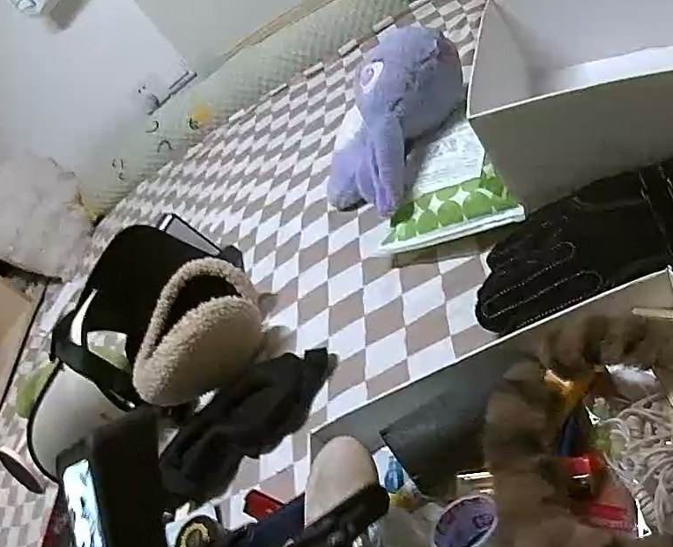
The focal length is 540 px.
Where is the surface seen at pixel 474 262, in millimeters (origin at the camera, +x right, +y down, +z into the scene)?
(117, -11, 458)

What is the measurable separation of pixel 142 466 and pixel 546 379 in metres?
0.207

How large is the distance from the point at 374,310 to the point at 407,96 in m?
0.202

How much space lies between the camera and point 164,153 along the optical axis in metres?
1.207

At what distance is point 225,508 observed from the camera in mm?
446

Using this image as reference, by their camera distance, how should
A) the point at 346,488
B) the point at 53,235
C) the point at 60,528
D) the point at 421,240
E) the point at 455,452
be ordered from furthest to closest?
the point at 53,235 → the point at 60,528 → the point at 421,240 → the point at 455,452 → the point at 346,488

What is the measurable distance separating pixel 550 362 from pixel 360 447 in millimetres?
115

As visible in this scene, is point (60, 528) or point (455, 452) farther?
point (60, 528)

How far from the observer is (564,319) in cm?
30.9

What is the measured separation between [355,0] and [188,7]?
0.387 m

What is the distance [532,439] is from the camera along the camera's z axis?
0.797ft

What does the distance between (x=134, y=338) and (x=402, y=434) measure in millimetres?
405

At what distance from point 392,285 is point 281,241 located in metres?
0.213

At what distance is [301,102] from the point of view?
97.9cm

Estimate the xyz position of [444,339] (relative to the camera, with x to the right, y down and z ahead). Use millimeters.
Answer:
(85, 52, 420)

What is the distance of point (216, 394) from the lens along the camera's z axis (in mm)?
530

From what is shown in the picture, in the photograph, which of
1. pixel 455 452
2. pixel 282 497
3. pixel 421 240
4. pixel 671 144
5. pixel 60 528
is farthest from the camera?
pixel 60 528

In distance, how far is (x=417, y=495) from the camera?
311 millimetres

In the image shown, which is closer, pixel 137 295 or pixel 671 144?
pixel 671 144

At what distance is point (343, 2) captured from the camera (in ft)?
3.434

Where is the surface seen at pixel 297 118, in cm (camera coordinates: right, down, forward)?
(-7.6, -27.4, 93.3)

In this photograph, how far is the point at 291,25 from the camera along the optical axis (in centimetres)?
110.6

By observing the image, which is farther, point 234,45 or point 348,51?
point 234,45
